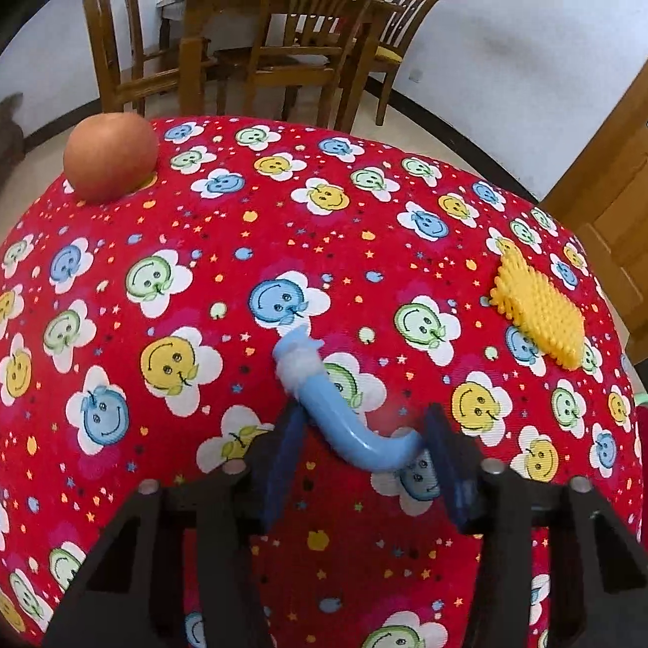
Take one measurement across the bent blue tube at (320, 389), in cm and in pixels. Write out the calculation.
True size ≈ 7.2 cm
Endpoints: (275, 346), (403, 467)
Size in the image = √((403 − 275)² + (467 − 346)²) = 176 px
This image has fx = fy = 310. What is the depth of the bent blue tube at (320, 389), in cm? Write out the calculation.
Depth = focal length × true size ÷ size in the image = 310 × 7.2 ÷ 176 = 12.7 cm
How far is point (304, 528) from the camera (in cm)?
9.8
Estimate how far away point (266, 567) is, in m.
0.085
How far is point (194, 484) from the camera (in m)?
0.066
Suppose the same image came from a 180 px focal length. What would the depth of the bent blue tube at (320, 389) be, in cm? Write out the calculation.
Depth = focal length × true size ÷ size in the image = 180 × 7.2 ÷ 176 = 7.4 cm
